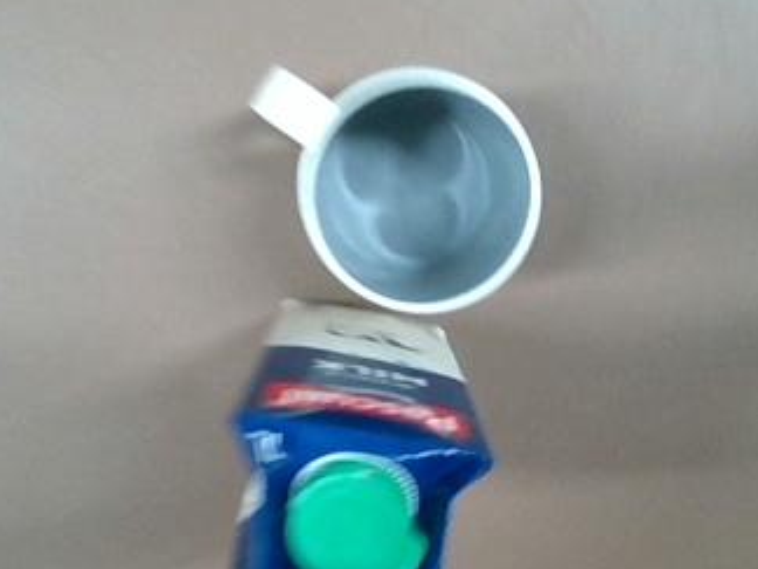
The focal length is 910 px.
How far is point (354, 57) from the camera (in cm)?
39.5
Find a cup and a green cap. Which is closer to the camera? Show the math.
Cup: pixel (417, 179), depth: about 40.4 cm
Green cap: pixel (354, 537), depth: about 23.5 cm
Compare the depths: 23.5 < 40.4
Closer to the camera: green cap
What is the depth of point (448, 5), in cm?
39.0
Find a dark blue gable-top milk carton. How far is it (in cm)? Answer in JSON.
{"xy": [359, 432], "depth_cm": 24.2}
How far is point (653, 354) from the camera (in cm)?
42.3
